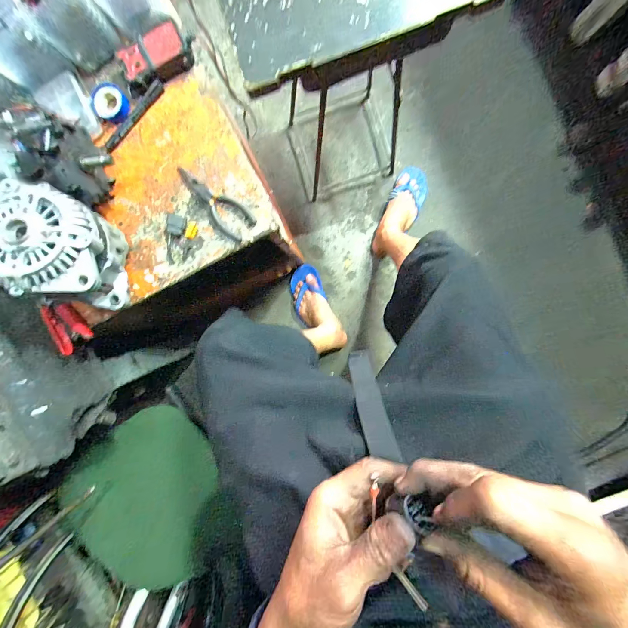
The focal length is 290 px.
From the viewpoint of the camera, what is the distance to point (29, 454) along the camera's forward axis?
0.435 m

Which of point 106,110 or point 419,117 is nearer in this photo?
point 106,110

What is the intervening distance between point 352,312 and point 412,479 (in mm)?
768

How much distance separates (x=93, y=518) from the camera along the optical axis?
0.707 meters

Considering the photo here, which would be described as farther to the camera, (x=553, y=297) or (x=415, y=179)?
(x=553, y=297)

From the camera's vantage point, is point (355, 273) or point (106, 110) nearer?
point (106, 110)

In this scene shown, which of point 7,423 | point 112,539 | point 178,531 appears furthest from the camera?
point 178,531

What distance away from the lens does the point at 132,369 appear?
0.667 metres

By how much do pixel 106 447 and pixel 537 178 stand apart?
1494 millimetres

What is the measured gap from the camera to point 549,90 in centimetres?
88.9

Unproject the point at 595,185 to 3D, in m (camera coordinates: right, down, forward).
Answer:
(0.877, -0.401, 0.894)

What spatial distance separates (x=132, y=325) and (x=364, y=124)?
894 millimetres

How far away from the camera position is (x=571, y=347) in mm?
965

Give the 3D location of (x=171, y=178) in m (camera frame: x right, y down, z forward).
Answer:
(-0.232, -0.221, 0.468)

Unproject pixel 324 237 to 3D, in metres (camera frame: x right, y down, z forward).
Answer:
(0.036, -0.253, 0.948)

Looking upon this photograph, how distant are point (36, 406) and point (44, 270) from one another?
24.8 cm

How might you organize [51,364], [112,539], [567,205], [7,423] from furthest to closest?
[567,205] > [112,539] > [51,364] > [7,423]

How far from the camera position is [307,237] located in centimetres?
95.1

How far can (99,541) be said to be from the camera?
2.341ft

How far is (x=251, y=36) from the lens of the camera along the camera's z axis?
42.0 centimetres

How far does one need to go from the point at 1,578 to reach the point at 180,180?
954mm

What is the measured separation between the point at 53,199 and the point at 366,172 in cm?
83.6

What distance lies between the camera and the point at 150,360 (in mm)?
730
